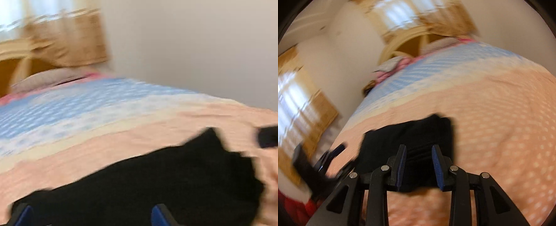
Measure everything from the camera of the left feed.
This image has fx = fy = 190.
The distance between the lens and pixel column 148, row 44 is 79.7 in.
From the viewpoint of this photo, pixel column 135, row 93 is 33.8 in away.
Pixel column 74, row 93 appears at a camera distance of 39.1 in.
